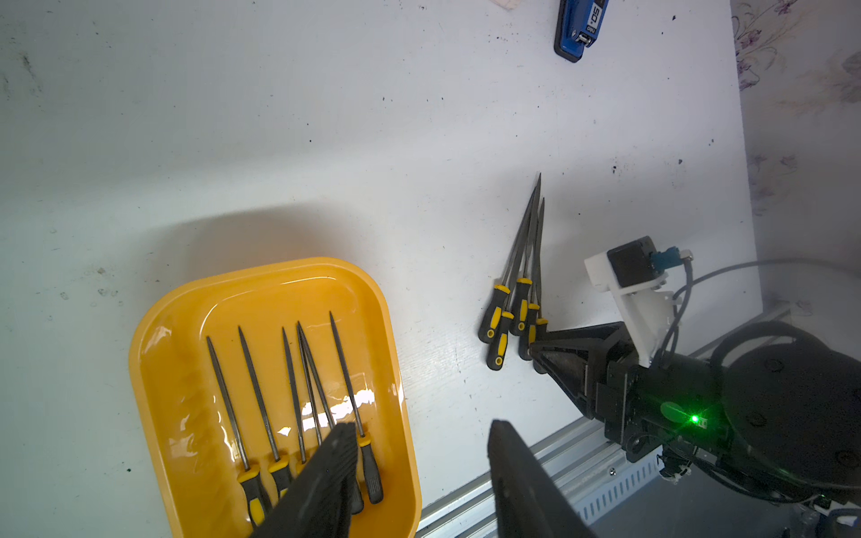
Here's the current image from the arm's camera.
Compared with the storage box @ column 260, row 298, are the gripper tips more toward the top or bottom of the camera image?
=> The gripper tips are closer to the bottom edge than the storage box @ column 260, row 298.
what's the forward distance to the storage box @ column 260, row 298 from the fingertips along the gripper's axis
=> 163 millimeters along the approach axis.
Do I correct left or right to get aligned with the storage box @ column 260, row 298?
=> I'd say left.
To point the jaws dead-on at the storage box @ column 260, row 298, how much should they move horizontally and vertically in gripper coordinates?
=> It's 145 millimeters to the left and 57 millimeters down in the gripper's frame.
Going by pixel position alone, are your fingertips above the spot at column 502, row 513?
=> Yes.
